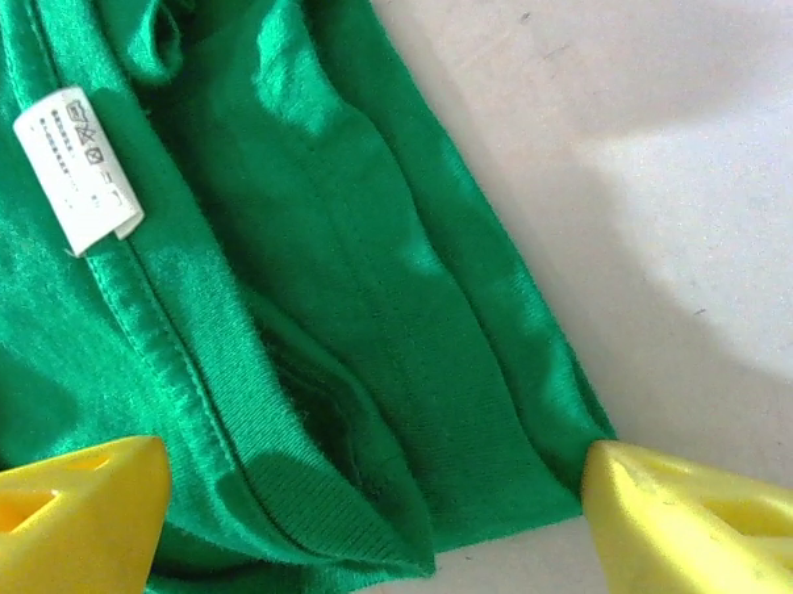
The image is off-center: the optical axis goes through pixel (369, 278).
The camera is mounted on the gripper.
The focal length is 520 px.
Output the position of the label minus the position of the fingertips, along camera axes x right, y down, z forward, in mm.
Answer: [-62, -62, 7]
